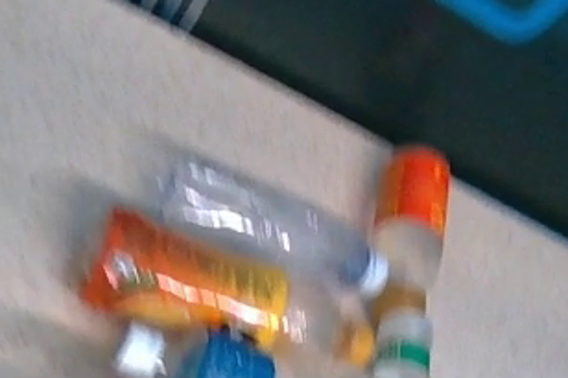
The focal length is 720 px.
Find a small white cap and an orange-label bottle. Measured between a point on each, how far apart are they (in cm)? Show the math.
Small white cap: at (141, 349), depth: about 41.1 cm
Orange-label bottle: at (415, 179), depth: about 58.3 cm
Gap across the image: about 23.3 cm
Depth gap = 58.3 - 41.1 = 17.2 cm
Distance = sqrt(gap across the image^2 + depth gap^2) = sqrt(23.3^2 + 17.2^2) = 29.0 cm
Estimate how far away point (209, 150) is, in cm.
56.6
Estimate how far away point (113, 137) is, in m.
0.527
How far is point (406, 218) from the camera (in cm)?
56.3
